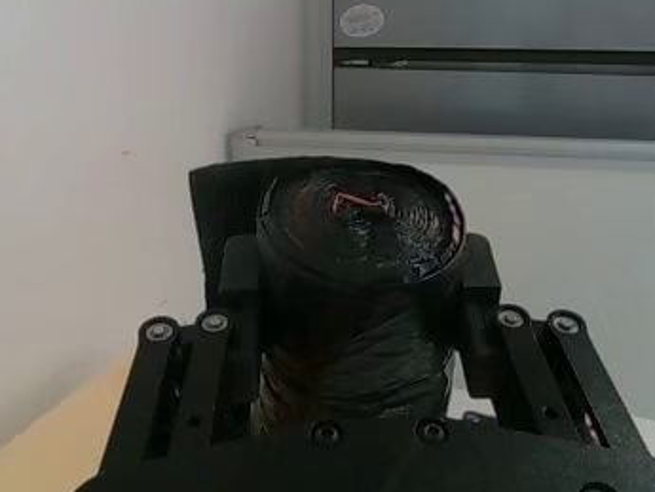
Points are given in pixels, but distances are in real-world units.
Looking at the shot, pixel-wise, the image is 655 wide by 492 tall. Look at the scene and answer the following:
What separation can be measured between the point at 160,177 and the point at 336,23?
539 mm

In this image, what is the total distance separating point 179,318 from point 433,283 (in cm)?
70.1

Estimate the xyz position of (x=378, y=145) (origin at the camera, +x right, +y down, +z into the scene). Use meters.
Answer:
(0.060, -0.118, 0.872)

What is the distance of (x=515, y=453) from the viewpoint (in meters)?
0.110

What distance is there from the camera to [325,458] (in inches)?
4.33

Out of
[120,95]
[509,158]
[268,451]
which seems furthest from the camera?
[509,158]

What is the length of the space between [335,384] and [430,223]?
0.131 feet

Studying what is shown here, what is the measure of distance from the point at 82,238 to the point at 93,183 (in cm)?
5.0

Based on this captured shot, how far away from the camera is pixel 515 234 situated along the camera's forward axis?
860 mm

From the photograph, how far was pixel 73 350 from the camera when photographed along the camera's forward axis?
65.3 centimetres

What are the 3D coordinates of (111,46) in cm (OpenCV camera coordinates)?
(-19.2, -17.7, 66.1)

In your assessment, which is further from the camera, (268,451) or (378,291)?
(378,291)

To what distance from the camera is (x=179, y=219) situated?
807 mm

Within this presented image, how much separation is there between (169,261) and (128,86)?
193mm

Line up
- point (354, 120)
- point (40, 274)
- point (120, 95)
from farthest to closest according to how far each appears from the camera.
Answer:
point (354, 120), point (120, 95), point (40, 274)

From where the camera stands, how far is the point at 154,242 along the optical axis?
0.761 meters

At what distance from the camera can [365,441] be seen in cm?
11.3

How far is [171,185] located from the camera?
0.783 meters

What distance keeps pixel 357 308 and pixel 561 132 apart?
1098 mm

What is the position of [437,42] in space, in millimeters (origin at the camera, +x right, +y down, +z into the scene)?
(175, -323, 1170)

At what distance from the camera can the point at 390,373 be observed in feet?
0.524

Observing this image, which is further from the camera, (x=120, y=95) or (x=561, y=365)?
(x=120, y=95)

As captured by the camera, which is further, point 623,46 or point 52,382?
point 623,46
